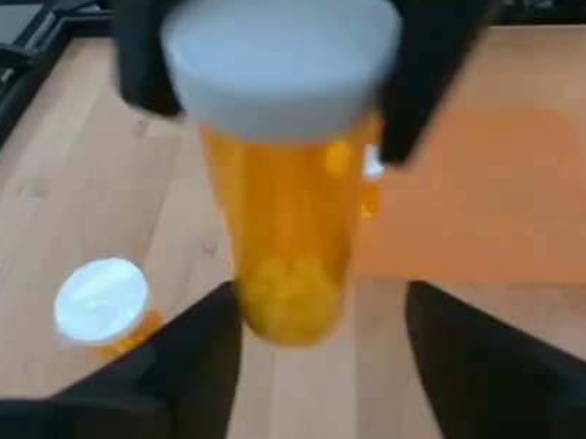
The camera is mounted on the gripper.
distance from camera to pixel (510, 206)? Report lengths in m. 0.324 m.
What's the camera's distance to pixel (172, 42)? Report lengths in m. 0.050 m.
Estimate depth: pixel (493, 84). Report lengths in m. 0.375 m.
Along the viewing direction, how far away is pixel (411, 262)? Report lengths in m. 0.276 m.
